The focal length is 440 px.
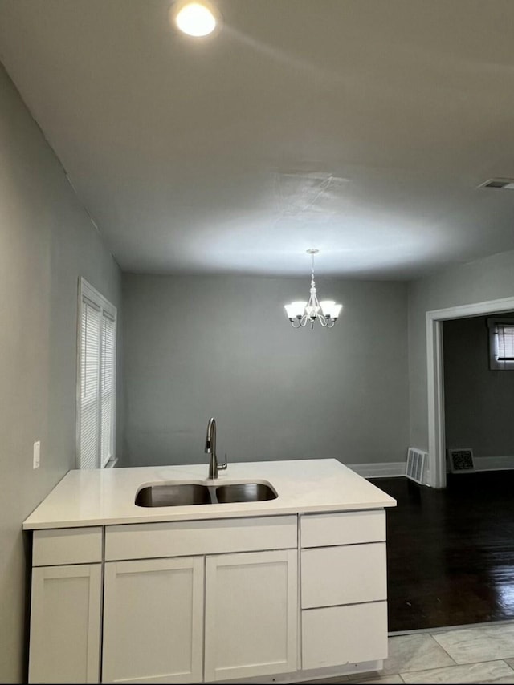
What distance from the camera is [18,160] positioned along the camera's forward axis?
5.67 ft

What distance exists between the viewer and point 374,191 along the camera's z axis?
2.69m

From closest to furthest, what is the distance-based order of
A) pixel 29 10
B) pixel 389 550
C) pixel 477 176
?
pixel 29 10 < pixel 477 176 < pixel 389 550

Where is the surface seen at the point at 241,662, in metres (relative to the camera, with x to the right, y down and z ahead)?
(-0.07, 1.40, 1.93)

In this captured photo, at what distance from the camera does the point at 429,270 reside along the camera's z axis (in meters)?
5.14

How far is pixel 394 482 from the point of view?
18.4 ft

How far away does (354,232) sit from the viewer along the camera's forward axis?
353 centimetres

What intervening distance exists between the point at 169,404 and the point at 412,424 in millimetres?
3194

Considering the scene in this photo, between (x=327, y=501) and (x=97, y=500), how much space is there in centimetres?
107

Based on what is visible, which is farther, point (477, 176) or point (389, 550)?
point (389, 550)

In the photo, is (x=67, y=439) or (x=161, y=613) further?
(x=67, y=439)

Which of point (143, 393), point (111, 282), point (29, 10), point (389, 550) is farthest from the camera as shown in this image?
point (143, 393)

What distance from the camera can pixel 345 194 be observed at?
8.99 ft

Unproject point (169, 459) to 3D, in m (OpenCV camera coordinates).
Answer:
(-1.06, 1.42, 5.36)

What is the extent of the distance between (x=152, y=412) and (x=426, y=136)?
14.1 feet

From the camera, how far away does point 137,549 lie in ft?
6.16

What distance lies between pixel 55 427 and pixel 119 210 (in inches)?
61.4

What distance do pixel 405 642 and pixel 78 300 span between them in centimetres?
270

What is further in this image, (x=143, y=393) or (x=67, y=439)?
(x=143, y=393)

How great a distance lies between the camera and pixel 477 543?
376cm

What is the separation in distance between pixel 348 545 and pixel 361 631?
0.40 metres

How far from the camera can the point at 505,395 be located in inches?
252

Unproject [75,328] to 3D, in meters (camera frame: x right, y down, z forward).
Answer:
(-1.10, -0.09, 2.68)
